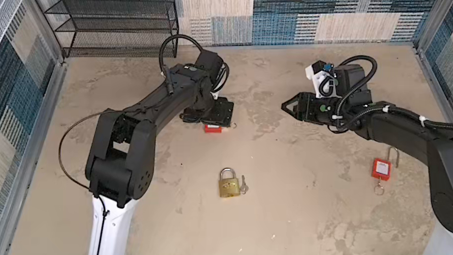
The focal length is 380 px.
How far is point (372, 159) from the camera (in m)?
0.98
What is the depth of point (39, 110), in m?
1.14
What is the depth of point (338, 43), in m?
1.28
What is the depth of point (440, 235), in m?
0.57
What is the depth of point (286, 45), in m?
1.27
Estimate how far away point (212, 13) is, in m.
1.18
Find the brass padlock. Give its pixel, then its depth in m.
(228, 187), 0.914 m
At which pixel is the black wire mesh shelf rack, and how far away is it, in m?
(99, 0), 1.127 m
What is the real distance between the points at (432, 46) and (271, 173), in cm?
72.1
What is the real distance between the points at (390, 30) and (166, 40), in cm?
76.5
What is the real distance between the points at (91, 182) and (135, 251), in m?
0.33
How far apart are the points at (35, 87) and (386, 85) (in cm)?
105.3
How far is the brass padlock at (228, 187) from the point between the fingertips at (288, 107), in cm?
24.9
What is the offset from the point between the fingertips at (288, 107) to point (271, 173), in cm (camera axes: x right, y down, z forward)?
-4.4, 16.4, -1.7
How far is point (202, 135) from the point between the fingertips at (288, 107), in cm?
24.5
